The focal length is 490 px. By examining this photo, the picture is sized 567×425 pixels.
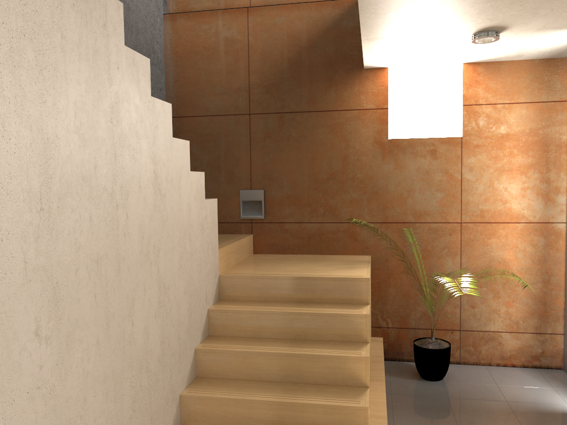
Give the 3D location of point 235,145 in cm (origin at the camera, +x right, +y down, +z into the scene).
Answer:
(-44, -61, 442)

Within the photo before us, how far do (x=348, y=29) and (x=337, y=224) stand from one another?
5.47 ft

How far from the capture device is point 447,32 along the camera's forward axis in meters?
3.19

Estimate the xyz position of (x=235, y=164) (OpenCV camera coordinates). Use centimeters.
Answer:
(-43, -44, 443)

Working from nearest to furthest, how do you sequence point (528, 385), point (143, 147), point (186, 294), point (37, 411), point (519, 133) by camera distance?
point (37, 411) → point (143, 147) → point (186, 294) → point (528, 385) → point (519, 133)

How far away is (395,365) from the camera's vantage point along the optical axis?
4183mm

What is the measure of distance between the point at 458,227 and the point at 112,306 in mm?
3011

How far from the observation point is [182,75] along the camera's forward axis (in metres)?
4.47

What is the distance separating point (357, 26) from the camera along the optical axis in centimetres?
416

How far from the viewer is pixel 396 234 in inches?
166

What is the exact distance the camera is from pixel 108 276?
6.65ft

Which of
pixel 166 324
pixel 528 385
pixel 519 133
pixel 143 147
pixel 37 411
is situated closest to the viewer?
pixel 37 411

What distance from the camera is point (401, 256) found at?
4.22 meters

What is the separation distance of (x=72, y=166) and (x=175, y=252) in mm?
1022

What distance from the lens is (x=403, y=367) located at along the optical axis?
13.6ft

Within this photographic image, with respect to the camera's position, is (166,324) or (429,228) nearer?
(166,324)

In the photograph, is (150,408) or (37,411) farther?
(150,408)

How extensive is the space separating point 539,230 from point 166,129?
3.09 metres

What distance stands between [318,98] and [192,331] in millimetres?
2310

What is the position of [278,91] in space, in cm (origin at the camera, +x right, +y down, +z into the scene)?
(-4, -106, 432)

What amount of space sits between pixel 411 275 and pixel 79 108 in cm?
316

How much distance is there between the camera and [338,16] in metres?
4.18

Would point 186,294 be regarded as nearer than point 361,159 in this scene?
Yes
